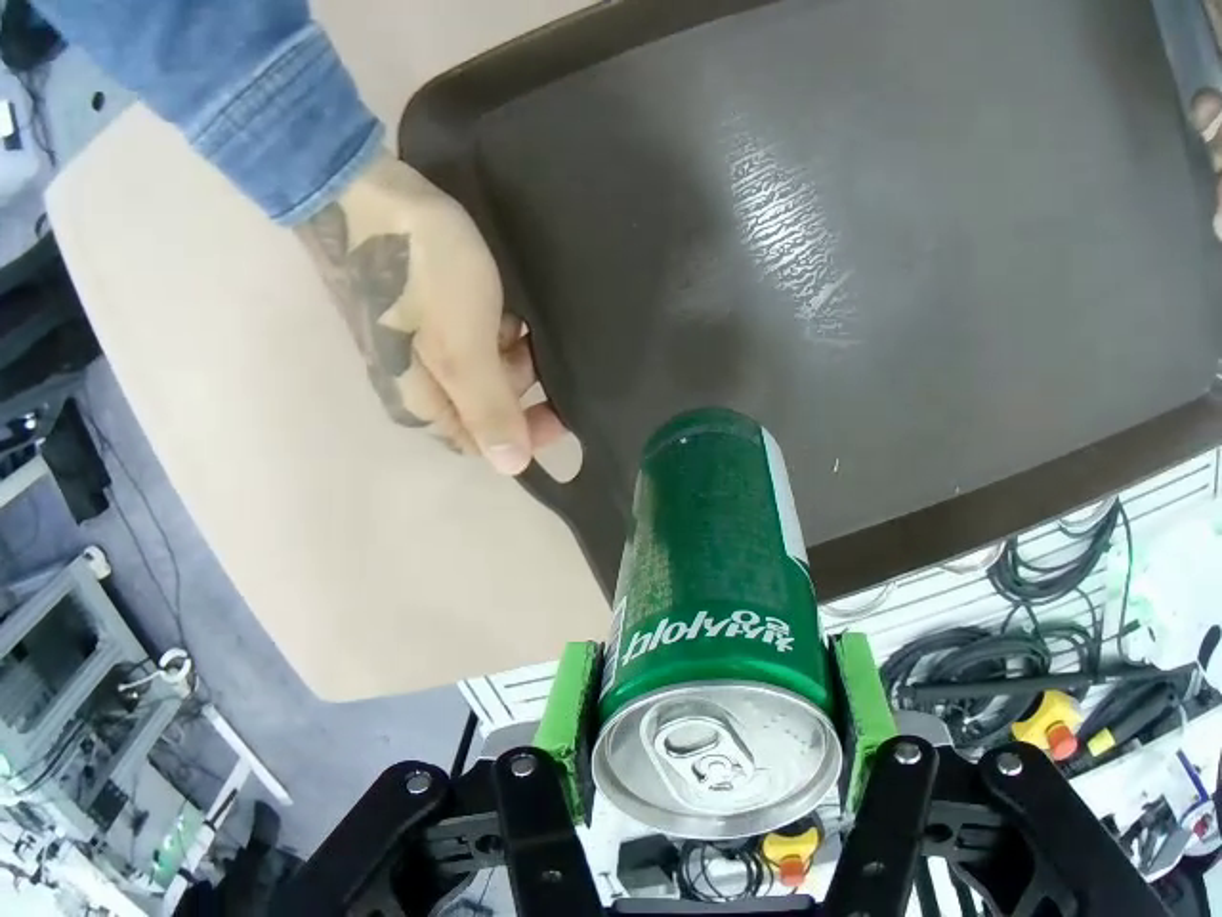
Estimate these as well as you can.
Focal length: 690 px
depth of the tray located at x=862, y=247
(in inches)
The depth is 10.7 inches.

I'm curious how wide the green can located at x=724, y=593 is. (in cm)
About 4.2 centimetres, judging by the image.

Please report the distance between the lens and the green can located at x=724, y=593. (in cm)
Around 13.1 centimetres.

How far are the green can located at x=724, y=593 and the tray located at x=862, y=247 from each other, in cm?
~20.2 centimetres

